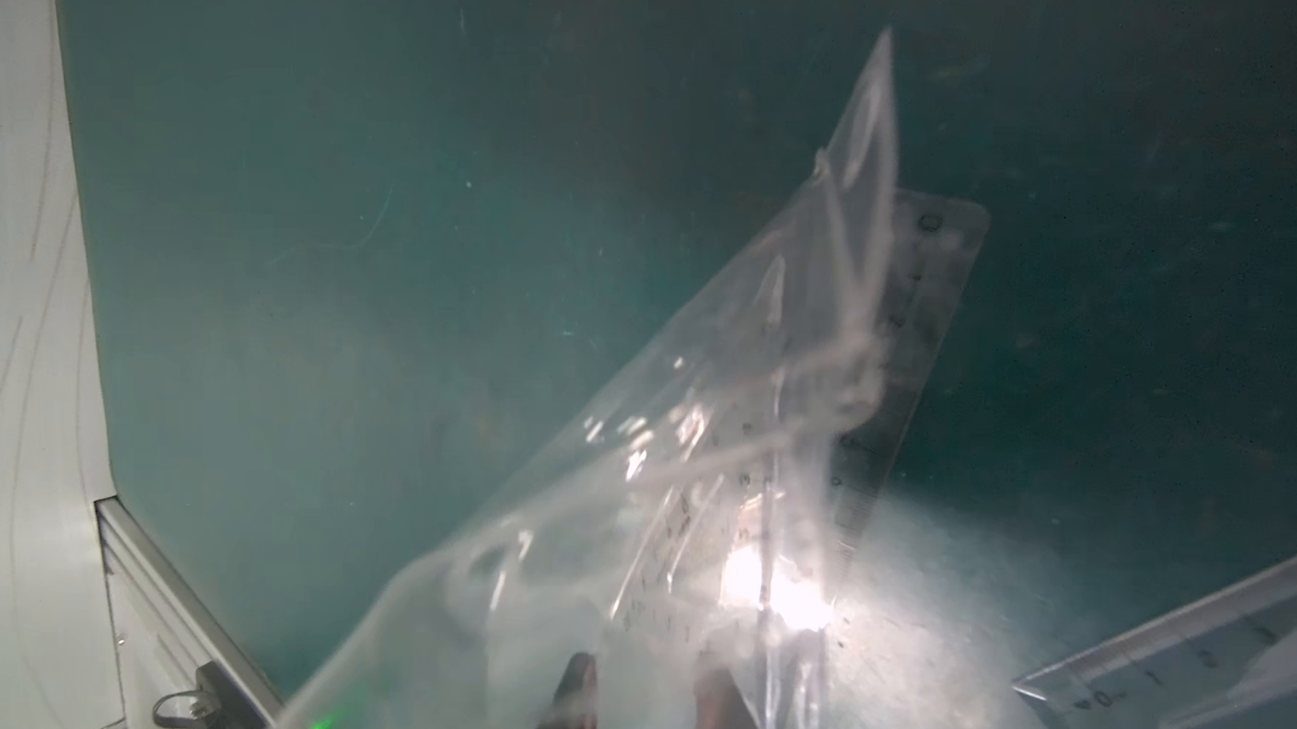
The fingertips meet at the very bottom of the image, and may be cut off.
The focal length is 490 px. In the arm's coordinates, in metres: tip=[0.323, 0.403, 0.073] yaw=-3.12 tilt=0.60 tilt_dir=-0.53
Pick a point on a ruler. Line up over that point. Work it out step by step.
Ruler: pixel (1181, 709)
Where the gripper would land: (733, 565)
Gap right in the image ≈ 0.095 m
Gap up in the image ≈ -0.009 m
Image right, in the arm's axes = (cos(yaw), sin(yaw)) = (cos(-3.12), sin(-3.12)) = (-1.000, -0.022)
Image up, in the arm's axes = (-sin(yaw), cos(yaw)) = (0.022, -1.000)
Move = gap right · image right + gap up · image up = 0.095 · (-1.000, -0.022) + (-0.009) · (0.022, -1.000) = (-0.095, 0.007) m
Goal = tip + move = (0.323, 0.403) + (-0.095, 0.007) = (0.228, 0.410) m
Length of the move = √((-0.095)² + 0.007²) = 0.095 m
Lined up already (within 0.02 m)? 0.095 ≥ 0.02, so no
